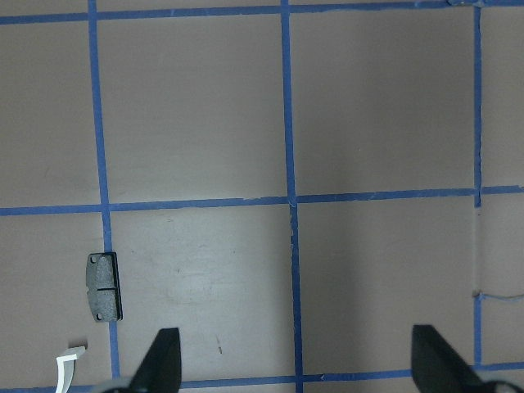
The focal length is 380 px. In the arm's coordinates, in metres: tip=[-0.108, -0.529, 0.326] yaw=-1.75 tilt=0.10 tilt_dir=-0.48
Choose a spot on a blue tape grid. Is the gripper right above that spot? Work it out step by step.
Blue tape grid: at (295, 269)
Spot straight below the gripper: (268, 238)
Gap right in the picture ≈ 0.035 m
Gap up in the picture ≈ -0.041 m
Picture right, in the arm's axes = (cos(yaw), sin(yaw)) = (cos(-1.75), sin(-1.75)) = (-0.178, -0.984)
Picture up, in the arm's axes = (-sin(yaw), cos(yaw)) = (0.984, -0.178)
Move = gap right × picture right + gap up × picture up = 0.035 × (-0.178, -0.984) + (-0.041) × (0.984, -0.178) = (-0.047, -0.027) m
New position = tip + move = (-0.108, -0.529) + (-0.047, -0.027) = (-0.155, -0.556) m
Distance to move = √((-0.047)² + (-0.027)²) = 0.054 m
Lined up (within 0.02 m)? 0.054 ≥ 0.02, so no
